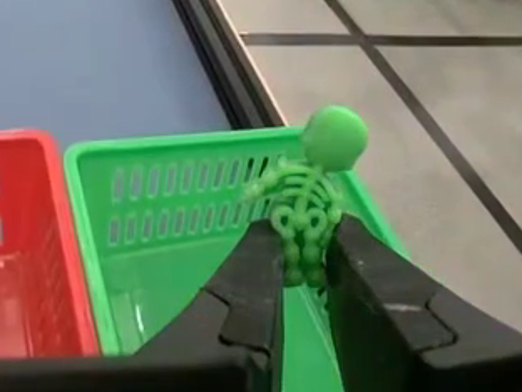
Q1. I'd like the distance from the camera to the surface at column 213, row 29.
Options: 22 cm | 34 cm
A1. 34 cm

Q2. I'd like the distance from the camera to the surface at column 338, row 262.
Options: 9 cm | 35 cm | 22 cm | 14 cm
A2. 9 cm

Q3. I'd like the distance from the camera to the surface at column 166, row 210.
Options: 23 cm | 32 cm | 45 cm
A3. 23 cm

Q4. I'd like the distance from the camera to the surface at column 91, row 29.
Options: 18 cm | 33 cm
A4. 33 cm

